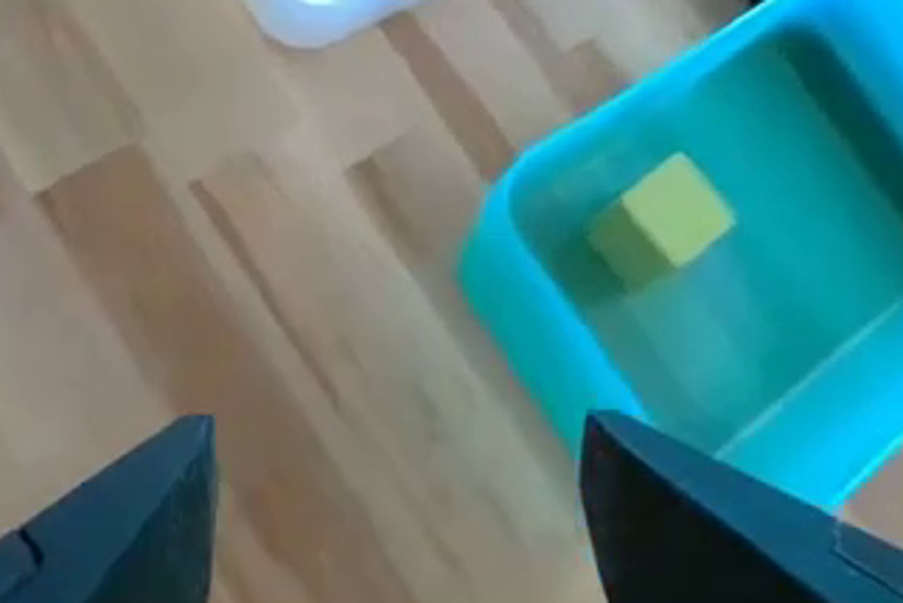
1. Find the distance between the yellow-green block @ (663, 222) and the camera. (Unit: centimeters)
About 29.4 cm.
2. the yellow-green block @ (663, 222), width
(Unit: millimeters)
29 mm wide.
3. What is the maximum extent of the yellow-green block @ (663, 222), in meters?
About 0.041 m.
